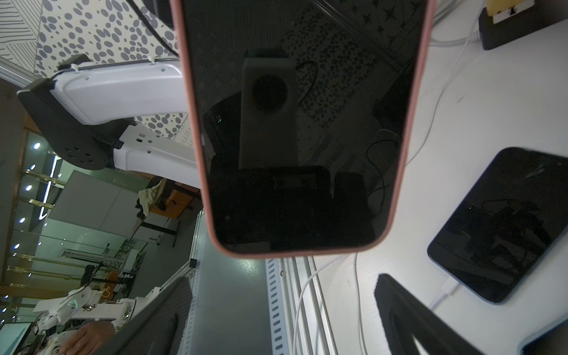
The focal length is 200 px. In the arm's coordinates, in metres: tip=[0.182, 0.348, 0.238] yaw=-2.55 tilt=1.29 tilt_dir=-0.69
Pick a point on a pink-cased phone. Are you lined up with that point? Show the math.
Pink-cased phone: at (188, 79)
Spot straight below the gripper: (429, 326)
Error right in the image ≈ 0.031 m (measured in the arm's xy plane; from this camera angle, the point appears left of the landing spot)
Error up in the image ≈ 0.039 m
Image right, in the arm's axes = (cos(yaw), sin(yaw)) = (cos(-2.55), sin(-2.55)) = (-0.830, -0.558)
Image up, in the arm's axes = (-sin(yaw), cos(yaw)) = (0.558, -0.830)
Move = error right · image right + error up · image up = 0.031 · (-0.830, -0.558) + 0.039 · (0.558, -0.830) = (-0.004, -0.050) m
New position = tip + move = (0.182, 0.348) + (-0.004, -0.050) = (0.178, 0.298) m
Distance to move = √((-0.004)² + (-0.050)²) = 0.050 m
Lined up (within 0.02 m)? 0.050 ≥ 0.02, so no
